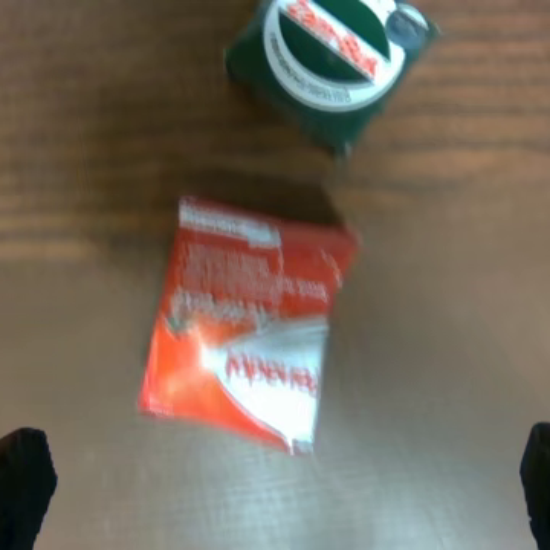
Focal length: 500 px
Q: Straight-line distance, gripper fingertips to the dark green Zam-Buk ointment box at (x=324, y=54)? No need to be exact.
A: The gap is 6 in.
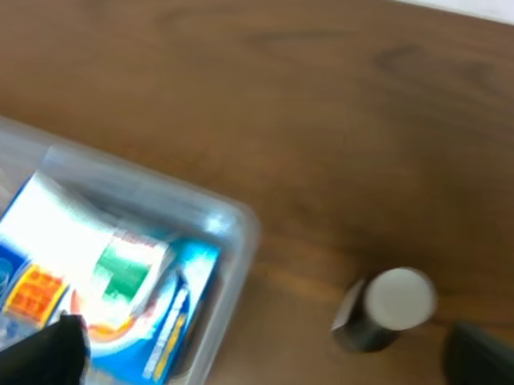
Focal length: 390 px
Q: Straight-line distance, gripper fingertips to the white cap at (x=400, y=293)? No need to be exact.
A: The gap is 5 in.
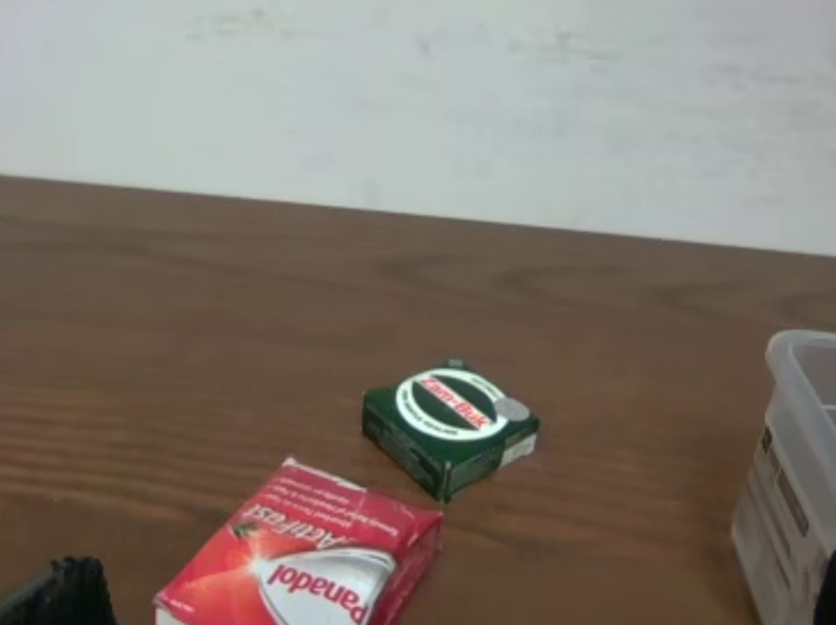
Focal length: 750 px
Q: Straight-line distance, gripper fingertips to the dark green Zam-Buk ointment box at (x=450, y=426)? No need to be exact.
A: The gap is 10 in.
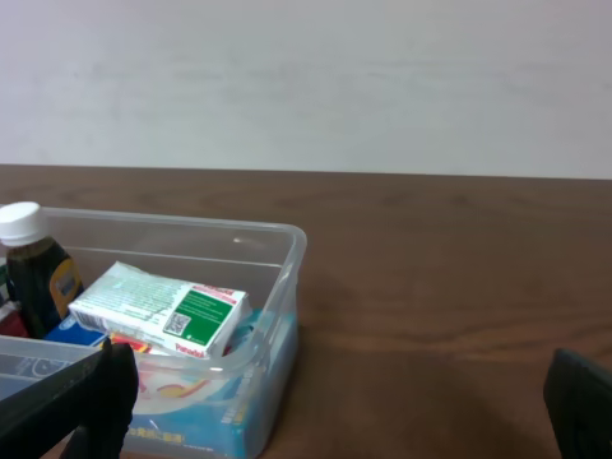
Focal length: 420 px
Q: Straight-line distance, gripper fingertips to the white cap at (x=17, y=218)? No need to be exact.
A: The gap is 11 in.
